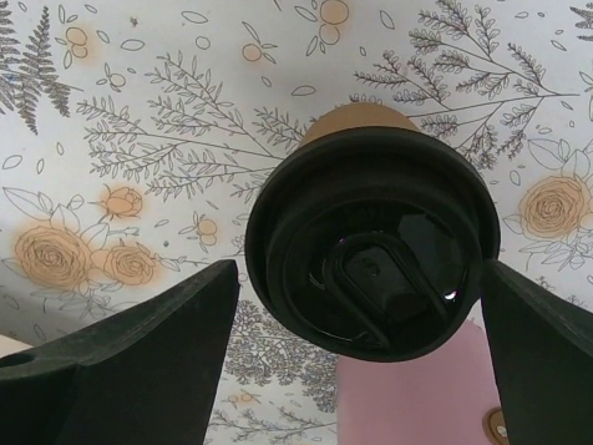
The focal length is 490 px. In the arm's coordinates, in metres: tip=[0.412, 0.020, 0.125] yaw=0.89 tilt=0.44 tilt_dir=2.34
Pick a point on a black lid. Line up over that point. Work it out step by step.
Black lid: pixel (374, 229)
Spot straight below the gripper: (355, 253)
Offset right in the image ~ 0.006 m
Offset up in the image ~ 0.009 m
Image right, in the arm's axes = (cos(yaw), sin(yaw)) = (cos(0.89), sin(0.89)) = (0.629, 0.777)
Image up, in the arm's axes = (-sin(yaw), cos(yaw)) = (-0.777, 0.629)
Move = offset right * image right + offset up * image up = 0.006 * (0.629, 0.777) + 0.009 * (-0.777, 0.629) = (-0.003, 0.010) m
Target = tip + move = (0.412, 0.020) + (-0.003, 0.010) = (0.409, 0.030) m
Distance to move = sqrt((-0.003)**2 + 0.010**2) = 0.010 m
Lined up before the move (within 0.02 m)? 0.010 < 0.02, so yes
